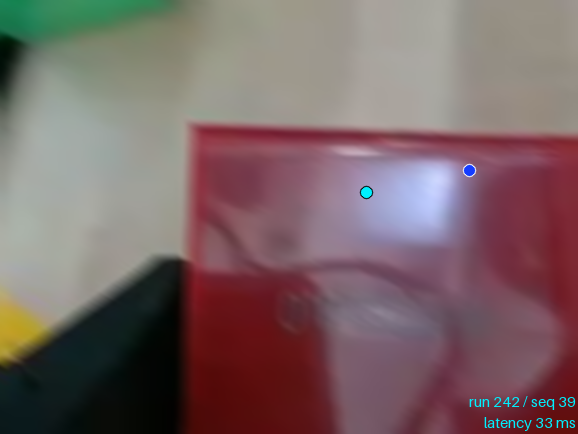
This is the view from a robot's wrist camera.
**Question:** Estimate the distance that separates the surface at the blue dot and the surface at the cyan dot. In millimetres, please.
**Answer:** roughly 14 mm

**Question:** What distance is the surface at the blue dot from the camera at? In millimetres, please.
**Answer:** Somewhere near 98 mm.

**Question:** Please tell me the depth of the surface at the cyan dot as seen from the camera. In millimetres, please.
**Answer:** That's 96 mm.

